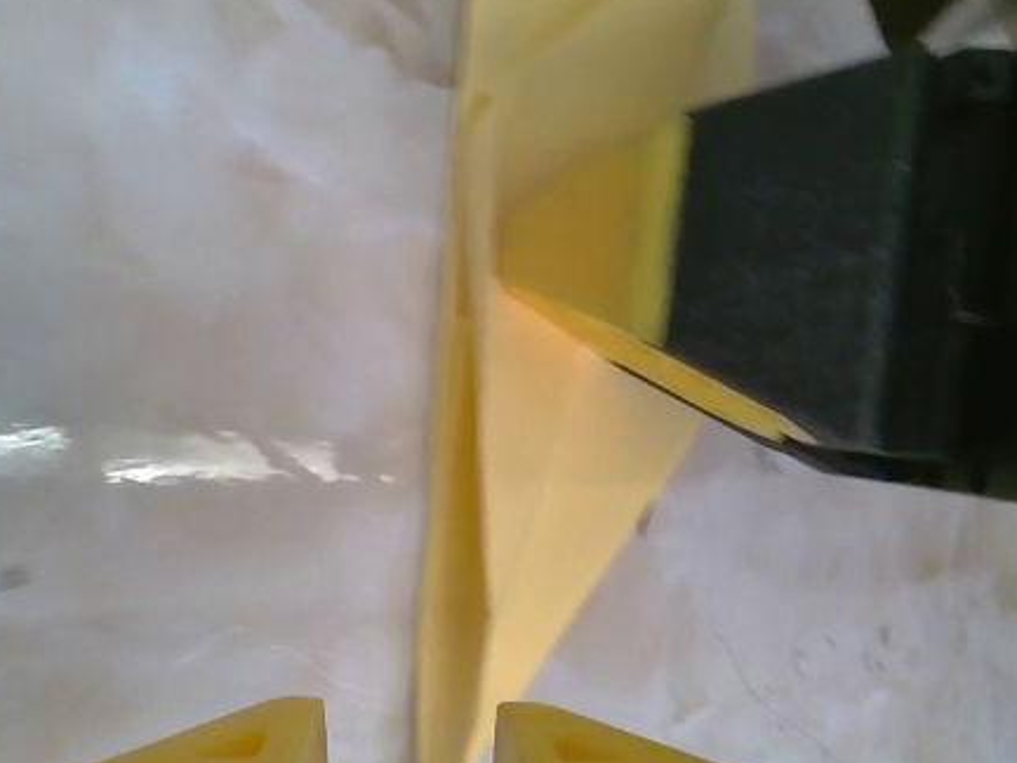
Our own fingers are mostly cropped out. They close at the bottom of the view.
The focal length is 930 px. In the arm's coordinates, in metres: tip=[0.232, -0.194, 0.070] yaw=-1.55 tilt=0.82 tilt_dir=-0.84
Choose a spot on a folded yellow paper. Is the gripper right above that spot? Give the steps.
Folded yellow paper: at (528, 472)
Where the gripper would land: (160, 641)
Offset right in the image ≈ 0.076 m
Offset up in the image ≈ 0.025 m
Image right, in the arm's axes = (cos(yaw), sin(yaw)) = (cos(-1.55), sin(-1.55)) = (0.021, -1.000)
Image up, in the arm's axes = (-sin(yaw), cos(yaw)) = (1.000, 0.021)
Move = offset right × image right + offset up × image up = 0.076 × (0.021, -1.000) + 0.025 × (1.000, 0.021) = (0.027, -0.075) m
Target = tip + move = (0.232, -0.194) + (0.027, -0.075) = (0.259, -0.269) m
Length of the move = √(0.027² + (-0.075)²) = 0.080 m
Lined up (within 0.02 m)? 0.080 ≥ 0.02, so no
